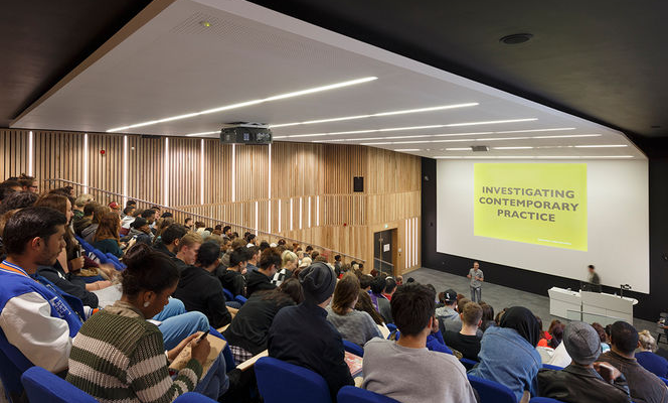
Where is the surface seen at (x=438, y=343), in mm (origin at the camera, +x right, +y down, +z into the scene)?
(950, 1287, 3611)

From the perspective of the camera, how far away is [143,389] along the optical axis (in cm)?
159

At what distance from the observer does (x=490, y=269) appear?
1680cm

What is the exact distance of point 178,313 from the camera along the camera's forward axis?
2.85 metres

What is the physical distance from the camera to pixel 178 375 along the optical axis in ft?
5.99

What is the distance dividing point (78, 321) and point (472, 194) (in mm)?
16785

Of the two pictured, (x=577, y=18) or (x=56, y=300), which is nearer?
(x=56, y=300)

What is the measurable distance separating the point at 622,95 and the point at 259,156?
11835 millimetres

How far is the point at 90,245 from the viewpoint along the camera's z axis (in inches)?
187

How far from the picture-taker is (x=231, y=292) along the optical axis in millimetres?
4975

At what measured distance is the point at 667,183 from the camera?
11747 millimetres

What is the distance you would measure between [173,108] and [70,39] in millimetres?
2447

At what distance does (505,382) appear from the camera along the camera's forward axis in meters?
3.01

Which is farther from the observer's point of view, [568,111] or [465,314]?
[568,111]

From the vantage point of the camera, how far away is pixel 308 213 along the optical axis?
16.8 m

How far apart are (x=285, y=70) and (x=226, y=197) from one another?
11.2 meters

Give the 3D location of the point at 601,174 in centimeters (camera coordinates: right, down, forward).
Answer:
(891, -89, 1313)

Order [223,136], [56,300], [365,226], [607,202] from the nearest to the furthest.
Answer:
[56,300] → [223,136] → [607,202] → [365,226]

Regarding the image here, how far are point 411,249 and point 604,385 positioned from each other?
57.1ft

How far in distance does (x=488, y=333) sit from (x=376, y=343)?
4.95ft

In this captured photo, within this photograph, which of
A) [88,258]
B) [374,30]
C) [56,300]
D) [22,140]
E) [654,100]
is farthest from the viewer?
[22,140]

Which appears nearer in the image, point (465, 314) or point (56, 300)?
point (56, 300)

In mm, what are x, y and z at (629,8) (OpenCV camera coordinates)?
(2076, -1353, 2762)
